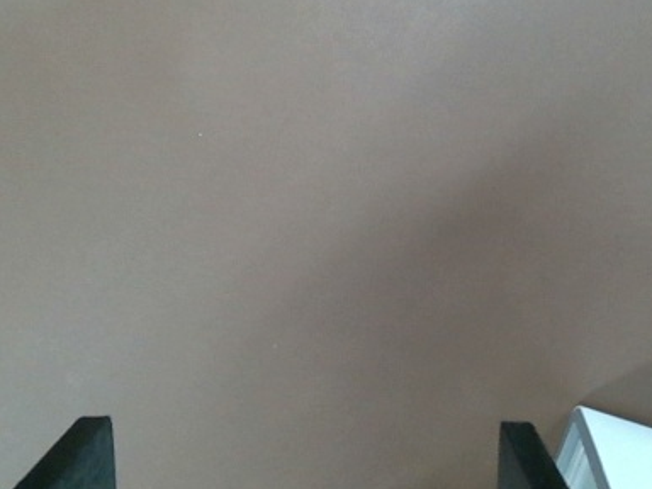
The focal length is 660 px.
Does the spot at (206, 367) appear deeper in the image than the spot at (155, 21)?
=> Yes.
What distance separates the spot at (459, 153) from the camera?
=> 43.7cm.
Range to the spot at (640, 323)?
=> 45.0cm.
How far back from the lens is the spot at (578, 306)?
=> 45.4cm.
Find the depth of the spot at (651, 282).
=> 44.0cm.
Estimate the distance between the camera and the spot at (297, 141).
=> 45.4cm.
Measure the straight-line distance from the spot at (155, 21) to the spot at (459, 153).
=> 22.6cm.
